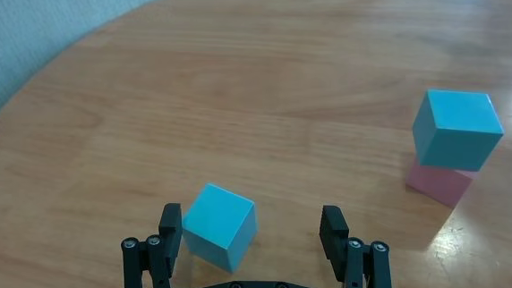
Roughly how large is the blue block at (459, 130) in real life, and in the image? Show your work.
Physical span ≈ 4.5 cm
Edge pixels: (412, 127), (503, 133)
Span in pixels = √((503 − 412)² + (133 − 127)²) = 91 px
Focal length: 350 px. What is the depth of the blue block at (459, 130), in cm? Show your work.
Distance = focal length × physical span / span in pixels = 350 × 4.5 / 91 = 17.3 cm
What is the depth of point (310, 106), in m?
0.281
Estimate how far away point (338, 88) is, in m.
0.293
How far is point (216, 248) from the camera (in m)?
0.176
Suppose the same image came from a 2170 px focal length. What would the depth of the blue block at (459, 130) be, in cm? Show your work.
Distance = focal length × physical span / span in pixels = 2170 × 4.5 / 91 = 107.3 cm
